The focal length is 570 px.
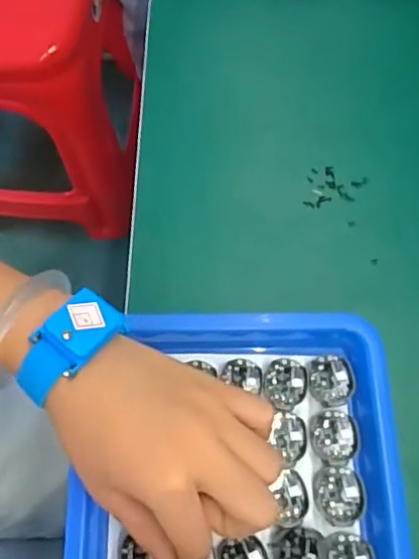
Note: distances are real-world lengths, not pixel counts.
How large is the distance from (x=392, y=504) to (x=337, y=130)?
0.238 m

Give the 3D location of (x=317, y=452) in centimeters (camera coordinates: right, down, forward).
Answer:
(5.9, 9.3, 33.7)

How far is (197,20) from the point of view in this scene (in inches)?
17.06

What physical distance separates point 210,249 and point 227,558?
18.1cm

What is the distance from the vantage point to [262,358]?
0.353m

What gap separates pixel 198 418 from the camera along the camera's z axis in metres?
0.272

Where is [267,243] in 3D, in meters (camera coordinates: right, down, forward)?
(0.038, -0.027, 0.387)

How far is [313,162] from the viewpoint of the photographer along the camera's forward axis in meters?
0.394

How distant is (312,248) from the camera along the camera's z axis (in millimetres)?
382

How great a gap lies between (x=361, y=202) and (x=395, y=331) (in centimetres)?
8.7

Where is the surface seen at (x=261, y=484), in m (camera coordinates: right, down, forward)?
(0.022, 0.089, 0.269)

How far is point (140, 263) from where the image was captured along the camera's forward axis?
1.283 ft

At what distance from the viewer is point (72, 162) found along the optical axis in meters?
0.919

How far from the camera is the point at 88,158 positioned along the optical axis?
919 millimetres

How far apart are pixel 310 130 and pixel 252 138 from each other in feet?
0.137

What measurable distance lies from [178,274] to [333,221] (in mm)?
110

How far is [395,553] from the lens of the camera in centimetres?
33.4
